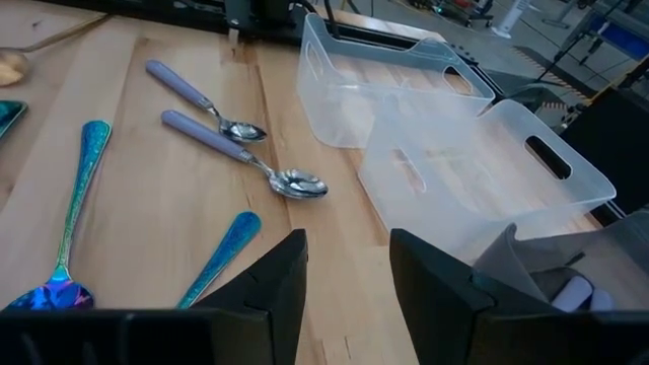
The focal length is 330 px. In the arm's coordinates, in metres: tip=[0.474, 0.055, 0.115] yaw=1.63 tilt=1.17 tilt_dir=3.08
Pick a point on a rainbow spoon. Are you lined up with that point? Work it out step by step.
Rainbow spoon: pixel (62, 294)
Where the gripper would land if lowered straight down: (282, 361)
Error right in the picture ≈ -0.123 m
Error up in the picture ≈ 0.017 m
Picture right, in the arm's axes = (cos(yaw), sin(yaw)) = (cos(1.63), sin(1.63)) = (-0.059, 0.998)
Picture up, in the arm's axes = (-sin(yaw), cos(yaw)) = (-0.998, -0.059)
Move = error right × picture right + error up × picture up = -0.123 × (-0.059, 0.998) + 0.017 × (-0.998, -0.059) = (-0.010, -0.124) m
New position = tip + move = (0.474, 0.055) + (-0.010, -0.124) = (0.464, -0.069) m
Length of the move = √((-0.010)² + (-0.124)²) = 0.124 m
Lined up (within 0.02 m)? 0.124 ≥ 0.02, so no
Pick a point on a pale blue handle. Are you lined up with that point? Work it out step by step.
Pale blue handle: pixel (246, 224)
Where the gripper would land if lowered straight down: (282, 361)
Error right in the picture ≈ -0.037 m
Error up in the picture ≈ 0.089 m
Picture right, in the arm's axes = (cos(yaw), sin(yaw)) = (cos(1.63), sin(1.63)) = (-0.059, 0.998)
Picture up, in the arm's axes = (-sin(yaw), cos(yaw)) = (-0.998, -0.059)
Move = error right × picture right + error up × picture up = -0.037 × (-0.059, 0.998) + 0.089 × (-0.998, -0.059) = (-0.087, -0.042) m
New position = tip + move = (0.474, 0.055) + (-0.087, -0.042) = (0.387, 0.013) m
Length of the move = √((-0.087)² + (-0.042)²) = 0.097 m
Lined up (within 0.02 m)? 0.097 ≥ 0.02, so no
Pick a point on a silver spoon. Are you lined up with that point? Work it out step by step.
Silver spoon: pixel (296, 184)
Where the gripper would land if lowered straight down: (282, 361)
Error right in the picture ≈ -0.003 m
Error up in the picture ≈ 0.130 m
Picture right, in the arm's axes = (cos(yaw), sin(yaw)) = (cos(1.63), sin(1.63)) = (-0.059, 0.998)
Picture up, in the arm's axes = (-sin(yaw), cos(yaw)) = (-0.998, -0.059)
Move = error right × picture right + error up × picture up = -0.003 × (-0.059, 0.998) + 0.130 × (-0.998, -0.059) = (-0.130, -0.011) m
New position = tip + move = (0.474, 0.055) + (-0.130, -0.011) = (0.344, 0.044) m
Length of the move = √((-0.130)² + (-0.011)²) = 0.130 m
Lined up (within 0.02 m)? 0.130 ≥ 0.02, so no
